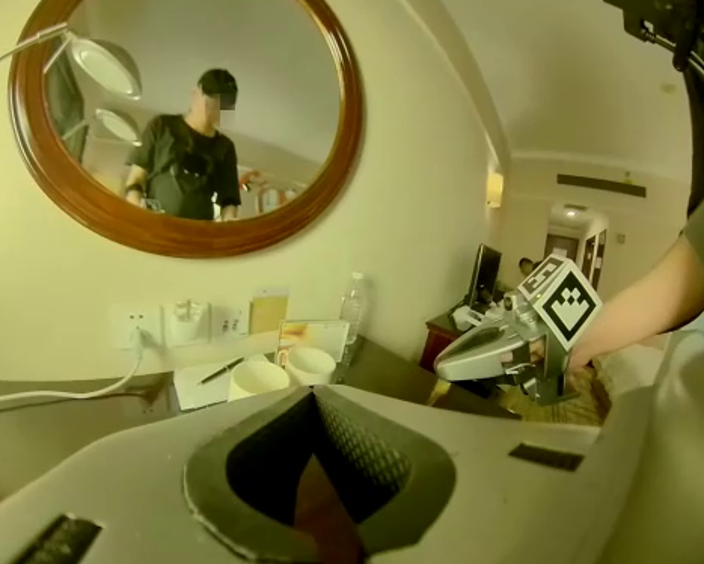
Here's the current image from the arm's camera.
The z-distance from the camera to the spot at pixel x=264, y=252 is 476 millimeters.
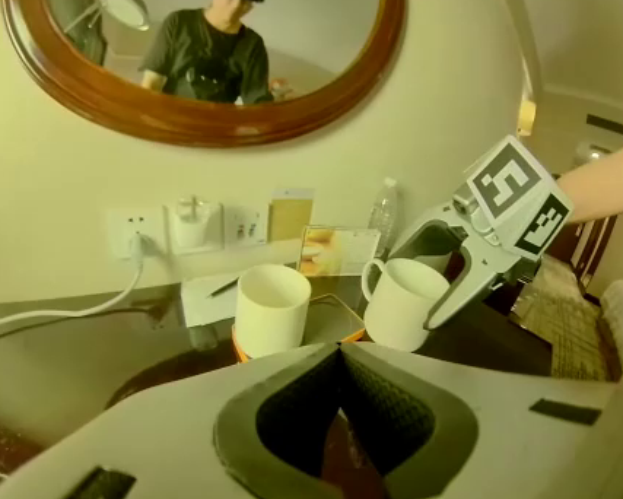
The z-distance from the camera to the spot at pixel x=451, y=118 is 656 millimeters.
